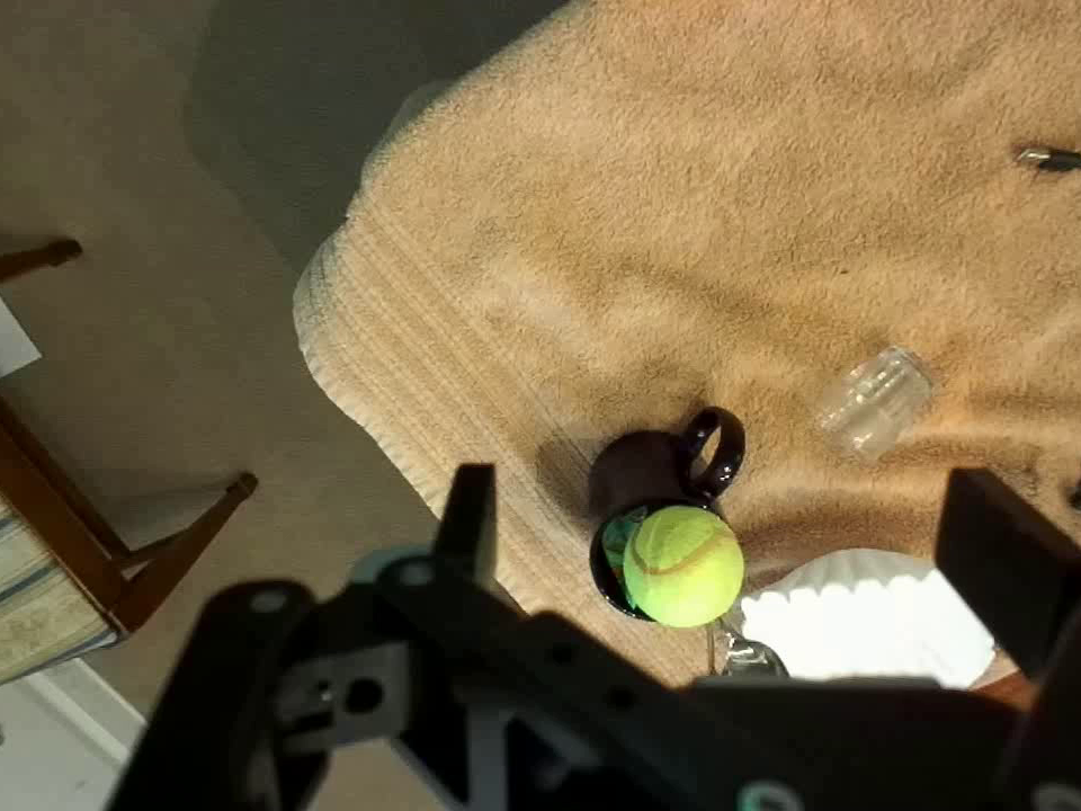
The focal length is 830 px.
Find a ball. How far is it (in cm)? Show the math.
Location: (685, 555)
Edge pixels: (684, 506), (684, 626)
Span in pixels = 626 − 506 = 120 px
True span ≈ 6.1 cm
Distance = focal length × true span ÷ span in pixels = 830 × 6.1 ÷ 120 = 42.2 cm
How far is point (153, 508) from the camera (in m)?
1.449
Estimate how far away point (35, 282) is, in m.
1.303
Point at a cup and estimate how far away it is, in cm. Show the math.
Location: (645, 480)
Edge pixels: (594, 583), (711, 406)
Span in pixels = √((711 − 594)² + (583 − 406)²) = 212 px
True span ≈ 12.9 cm
Distance = focal length × true span ÷ span in pixels = 830 × 12.9 ÷ 212 = 50.5 cm
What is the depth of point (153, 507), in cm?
144.7
